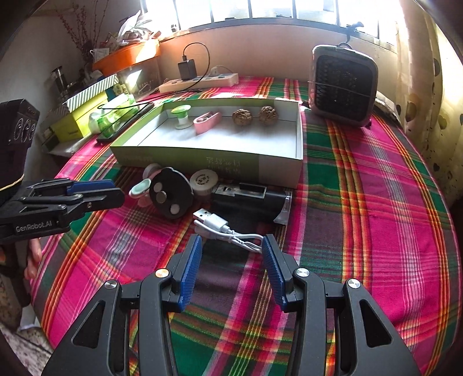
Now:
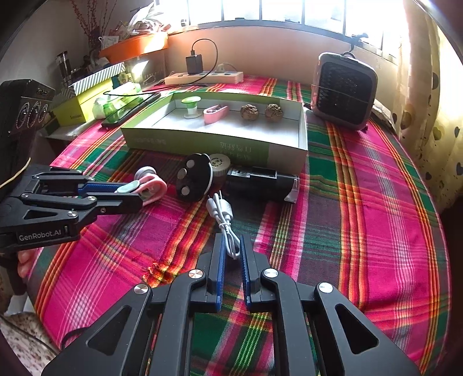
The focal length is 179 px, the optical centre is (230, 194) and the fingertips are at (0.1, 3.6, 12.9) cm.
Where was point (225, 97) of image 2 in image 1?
[216, 103]
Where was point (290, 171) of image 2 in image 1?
[283, 184]
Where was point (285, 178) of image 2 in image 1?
[274, 197]
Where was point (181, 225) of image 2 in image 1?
[168, 249]
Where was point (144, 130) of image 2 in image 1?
[130, 148]
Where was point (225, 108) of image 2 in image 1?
[216, 115]
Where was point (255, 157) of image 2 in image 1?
[245, 170]
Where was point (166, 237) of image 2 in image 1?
[154, 262]
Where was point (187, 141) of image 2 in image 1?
[173, 157]
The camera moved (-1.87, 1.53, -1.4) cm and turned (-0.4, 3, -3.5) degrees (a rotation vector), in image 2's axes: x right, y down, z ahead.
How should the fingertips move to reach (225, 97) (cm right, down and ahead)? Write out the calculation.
In image 1: (216, 103)
Lens distortion: noticeable, but triangulation still works here
Corrected for the turn = (216, 103) rotated by (0.4, -3, 3.5) degrees = (212, 100)
Shift in x = 212 - 225 = -13 px
Pixels from centre = 212 - 230 = -18 px
Depth = (focal length * move right - pixels from centre * move ahead) / shift = (179 * (-1.87) - (-18) * (-1.4)) / (-13) = (-334.73 - 25.2) / (-13) = -359.93 / (-13) = 27.7 cm
Right of the camera ~ -0.9 cm
Down from the camera ~ -16.8 cm
From the fingertips = (right, down, depth) - fingertips = (-0.9, -16.8, 27.7) - (0.1, 3.6, 12.9) = (-1.0, -20.4, 14.8) cm
Between the fingers? no
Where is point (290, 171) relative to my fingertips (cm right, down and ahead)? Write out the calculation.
In image 1: (283, 184)
Lens distortion: too large to triangulate
Depth by eye ~ 17.7 cm
Right of the camera ~ 6.2 cm
Down from the camera ~ -2.4 cm
From the fingertips = (right, down, depth) - fingertips = (6.2, -2.4, 17.7) - (0.1, 3.6, 12.9) = (6.1, -6.0, 4.8) cm
Between the fingers? no
